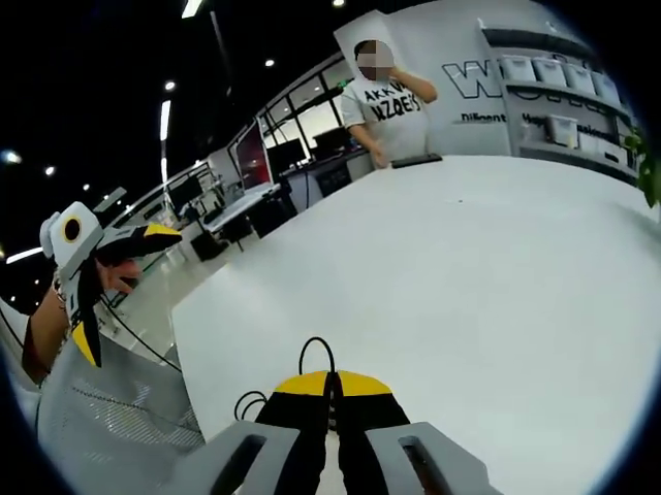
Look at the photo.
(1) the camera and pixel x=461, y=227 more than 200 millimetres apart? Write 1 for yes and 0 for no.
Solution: 1
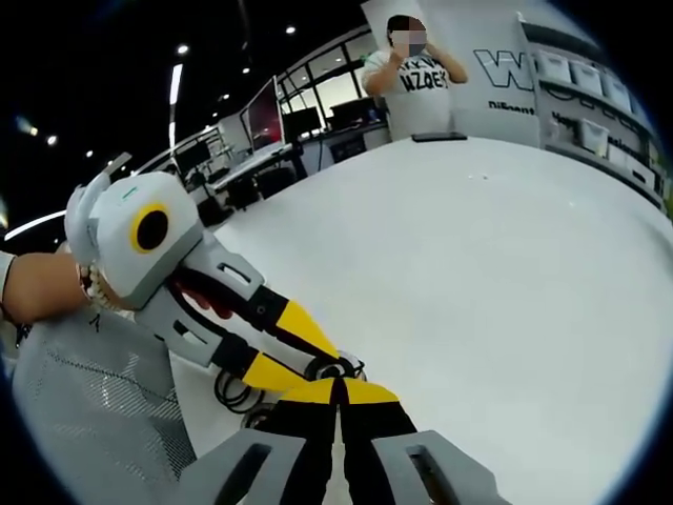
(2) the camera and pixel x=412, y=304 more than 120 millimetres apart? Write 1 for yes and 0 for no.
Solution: 1
